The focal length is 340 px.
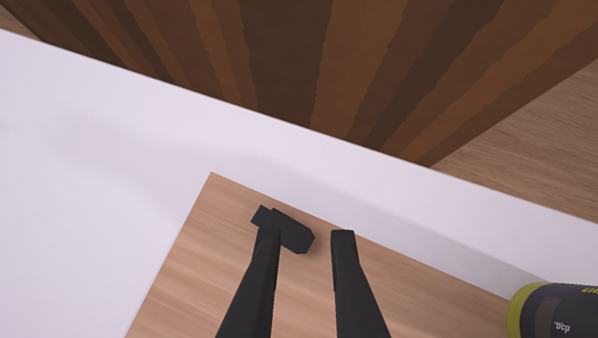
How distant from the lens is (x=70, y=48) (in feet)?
3.654

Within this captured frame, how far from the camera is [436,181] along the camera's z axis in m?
0.271

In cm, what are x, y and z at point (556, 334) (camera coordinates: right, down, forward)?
(15.2, 9.8, 19.8)

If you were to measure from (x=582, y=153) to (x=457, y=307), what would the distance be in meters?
1.202

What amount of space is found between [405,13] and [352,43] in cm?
12.5

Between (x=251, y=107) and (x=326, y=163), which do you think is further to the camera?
(x=251, y=107)

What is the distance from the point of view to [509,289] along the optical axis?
0.825ft

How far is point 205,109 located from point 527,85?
568 mm

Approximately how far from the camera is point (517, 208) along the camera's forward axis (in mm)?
268

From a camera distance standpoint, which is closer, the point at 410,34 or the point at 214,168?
the point at 214,168

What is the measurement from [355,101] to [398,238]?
0.611 m

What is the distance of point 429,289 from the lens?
0.248m

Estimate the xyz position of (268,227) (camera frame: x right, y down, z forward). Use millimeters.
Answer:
(-22, 42, 240)

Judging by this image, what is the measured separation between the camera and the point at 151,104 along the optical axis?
0.921 ft

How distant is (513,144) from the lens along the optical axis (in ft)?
3.644

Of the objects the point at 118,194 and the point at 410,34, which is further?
the point at 410,34

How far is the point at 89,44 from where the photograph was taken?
3.375ft
